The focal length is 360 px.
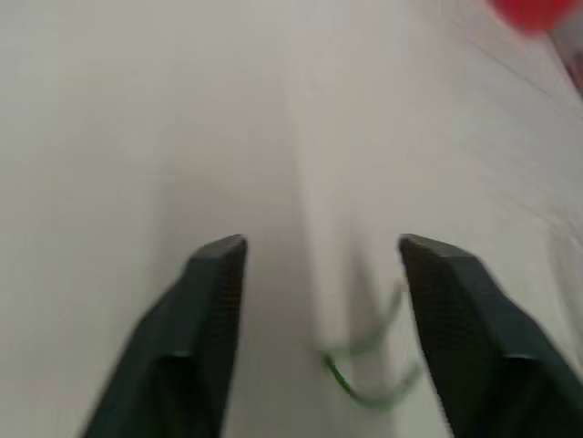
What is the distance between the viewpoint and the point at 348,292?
0.429ft

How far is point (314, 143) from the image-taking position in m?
0.153

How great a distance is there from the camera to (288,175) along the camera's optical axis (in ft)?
0.454

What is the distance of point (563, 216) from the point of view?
0.851 ft

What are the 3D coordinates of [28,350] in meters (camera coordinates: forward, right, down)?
(0.077, -0.057, 0.029)

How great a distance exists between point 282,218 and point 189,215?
0.034m

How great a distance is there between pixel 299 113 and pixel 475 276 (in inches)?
4.26

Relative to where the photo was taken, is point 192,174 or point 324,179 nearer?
point 192,174

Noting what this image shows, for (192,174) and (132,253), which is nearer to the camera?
(132,253)

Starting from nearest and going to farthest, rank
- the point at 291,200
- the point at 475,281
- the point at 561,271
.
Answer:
1. the point at 475,281
2. the point at 291,200
3. the point at 561,271

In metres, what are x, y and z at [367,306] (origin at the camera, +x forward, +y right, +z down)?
(0.133, 0.028, 0.032)

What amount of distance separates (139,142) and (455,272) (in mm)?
97

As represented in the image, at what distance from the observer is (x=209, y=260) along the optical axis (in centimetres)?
8.1

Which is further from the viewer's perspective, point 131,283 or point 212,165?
point 212,165

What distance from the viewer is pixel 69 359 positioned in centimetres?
8.0

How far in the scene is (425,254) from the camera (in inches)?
3.38

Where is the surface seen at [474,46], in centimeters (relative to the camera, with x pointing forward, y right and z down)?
(31.4, 16.1, -15.3)

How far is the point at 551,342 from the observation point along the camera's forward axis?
6.1cm

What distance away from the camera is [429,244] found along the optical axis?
91 millimetres

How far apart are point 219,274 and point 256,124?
8.0cm

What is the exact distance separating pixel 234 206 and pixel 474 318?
80 mm

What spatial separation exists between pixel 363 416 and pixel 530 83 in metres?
0.388

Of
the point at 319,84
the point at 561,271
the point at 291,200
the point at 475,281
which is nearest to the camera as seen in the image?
the point at 475,281
